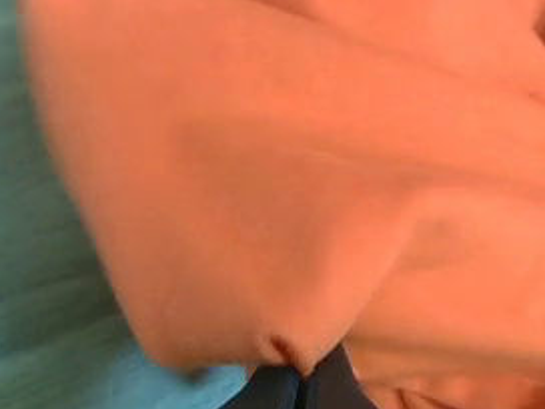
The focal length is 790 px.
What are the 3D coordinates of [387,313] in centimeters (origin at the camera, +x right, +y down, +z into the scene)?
(2.3, 2.2, 15.4)

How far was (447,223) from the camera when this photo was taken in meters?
0.16

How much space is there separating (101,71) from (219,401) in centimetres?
8.5

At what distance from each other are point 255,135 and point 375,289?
4.0 centimetres

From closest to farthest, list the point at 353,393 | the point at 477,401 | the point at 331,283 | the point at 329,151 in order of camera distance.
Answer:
the point at 353,393 → the point at 331,283 → the point at 329,151 → the point at 477,401

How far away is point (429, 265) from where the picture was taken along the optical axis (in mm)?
158

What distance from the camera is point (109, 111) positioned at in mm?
160

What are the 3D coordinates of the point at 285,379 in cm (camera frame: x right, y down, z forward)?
(0.2, 2.6, 11.4)

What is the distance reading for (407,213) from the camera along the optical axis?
0.492 feet

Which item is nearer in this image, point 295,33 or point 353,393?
point 353,393

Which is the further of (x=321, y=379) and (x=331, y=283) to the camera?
(x=331, y=283)

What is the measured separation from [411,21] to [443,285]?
0.07 m

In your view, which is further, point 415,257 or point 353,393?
point 415,257

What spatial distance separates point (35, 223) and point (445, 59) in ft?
0.35

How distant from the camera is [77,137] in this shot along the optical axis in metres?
0.16

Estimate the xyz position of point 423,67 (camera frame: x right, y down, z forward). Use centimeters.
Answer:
(3.5, -3.2, 18.1)

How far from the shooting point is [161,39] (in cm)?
16.6

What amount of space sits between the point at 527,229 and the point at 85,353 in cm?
10.3

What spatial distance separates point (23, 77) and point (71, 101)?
2.5 cm

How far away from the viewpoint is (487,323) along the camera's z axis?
162mm

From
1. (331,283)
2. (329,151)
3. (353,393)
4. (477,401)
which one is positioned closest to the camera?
(353,393)

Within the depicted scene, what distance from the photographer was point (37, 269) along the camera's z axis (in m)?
0.18

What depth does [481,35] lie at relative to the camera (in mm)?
205
